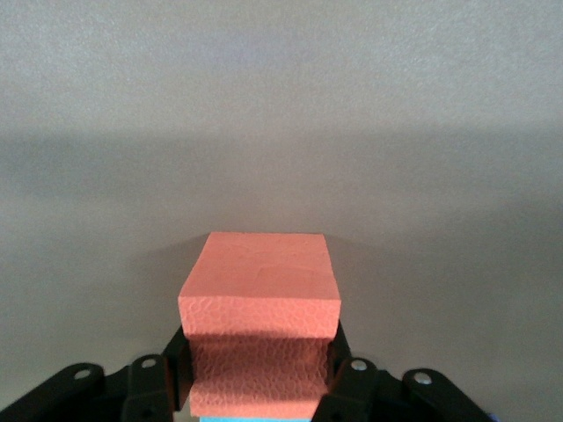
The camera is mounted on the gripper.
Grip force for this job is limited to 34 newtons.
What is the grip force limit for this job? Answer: The grip force limit is 34 newtons.
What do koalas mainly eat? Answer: Eucalyptus leaves.
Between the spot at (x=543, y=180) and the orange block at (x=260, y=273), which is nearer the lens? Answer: the orange block at (x=260, y=273)
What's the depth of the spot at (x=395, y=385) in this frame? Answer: 4.4 inches
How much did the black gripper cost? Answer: Can't tell from the photo.
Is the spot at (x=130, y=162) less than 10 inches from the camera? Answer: yes
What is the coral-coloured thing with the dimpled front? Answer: It looks like a block, possibly made of foam.
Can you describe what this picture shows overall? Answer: A coral-orange block with a dimpled front sits between two black gripper fingers at the bottom of the view. A sliver of light blue shows beneath it. The rest of the view is a plain grey surface with soft shadows.
